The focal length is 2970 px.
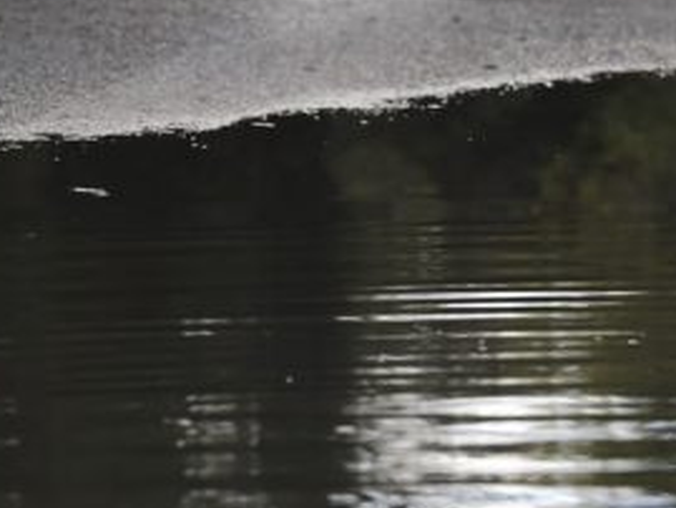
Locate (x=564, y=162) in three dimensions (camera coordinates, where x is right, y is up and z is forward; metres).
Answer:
(0.90, 0.37, 11.82)

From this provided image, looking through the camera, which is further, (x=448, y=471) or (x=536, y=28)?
(x=536, y=28)

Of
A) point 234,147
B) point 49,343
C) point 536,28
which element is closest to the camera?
point 49,343

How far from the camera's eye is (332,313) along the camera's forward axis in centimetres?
826

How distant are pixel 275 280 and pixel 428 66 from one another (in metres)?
7.22

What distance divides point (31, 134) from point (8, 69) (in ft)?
9.47

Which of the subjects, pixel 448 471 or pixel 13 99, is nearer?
pixel 448 471

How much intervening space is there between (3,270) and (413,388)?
229cm

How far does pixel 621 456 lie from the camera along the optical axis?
636cm

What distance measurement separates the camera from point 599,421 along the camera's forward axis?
6735 millimetres

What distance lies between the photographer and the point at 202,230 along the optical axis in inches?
391

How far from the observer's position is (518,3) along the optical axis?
828 inches

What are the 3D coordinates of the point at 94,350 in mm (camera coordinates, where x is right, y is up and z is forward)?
(-628, -250, 7718)

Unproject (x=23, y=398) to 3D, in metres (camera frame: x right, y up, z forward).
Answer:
(-0.74, -0.34, 7.08)

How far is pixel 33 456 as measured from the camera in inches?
253

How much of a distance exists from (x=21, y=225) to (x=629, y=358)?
3.10m

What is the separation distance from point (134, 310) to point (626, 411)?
76.7 inches

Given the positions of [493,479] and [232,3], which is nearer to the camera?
[493,479]

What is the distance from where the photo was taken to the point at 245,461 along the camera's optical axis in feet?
20.8

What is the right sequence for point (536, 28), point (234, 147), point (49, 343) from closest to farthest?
1. point (49, 343)
2. point (234, 147)
3. point (536, 28)

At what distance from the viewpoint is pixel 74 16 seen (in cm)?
1899

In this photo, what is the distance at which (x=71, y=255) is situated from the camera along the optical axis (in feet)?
30.8

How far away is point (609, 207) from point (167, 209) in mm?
1563
